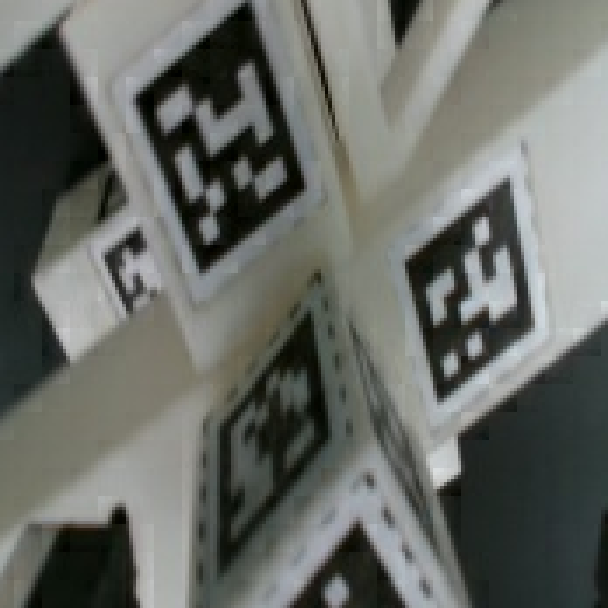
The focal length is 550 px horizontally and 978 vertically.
(1) Farther one, the point at x=228, y=606 or the point at x=291, y=253?
Solution: The point at x=291, y=253, I'd say.
(2) Check whether the distance from the camera to the point at x=351, y=211 is below 20 cm.
Solution: Yes.
(3) How much distance lies between the point at x=351, y=211 and the point at x=228, y=606, point to point (centimeters)?
Solution: Roughly 4.8 cm in a straight line.
